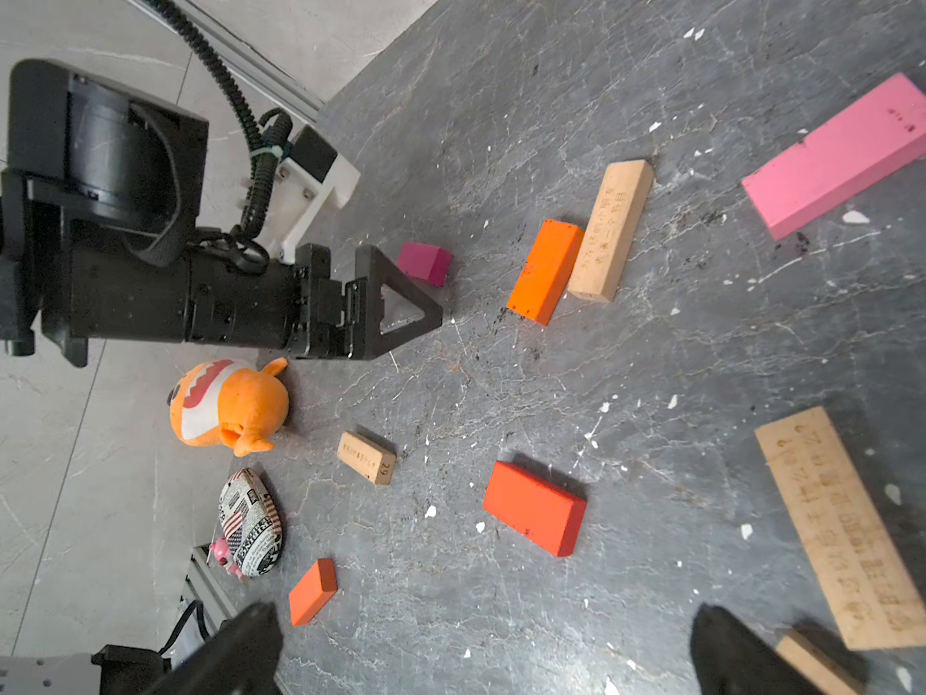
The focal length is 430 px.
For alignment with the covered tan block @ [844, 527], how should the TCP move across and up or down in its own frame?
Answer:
The sideways and vertical offset from the gripper's axis to the covered tan block @ [844, 527] is 12.4 centimetres right and 2.3 centimetres down.
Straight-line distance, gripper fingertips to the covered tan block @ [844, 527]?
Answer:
The covered tan block @ [844, 527] lies roughly 13.7 centimetres from the fingertips.
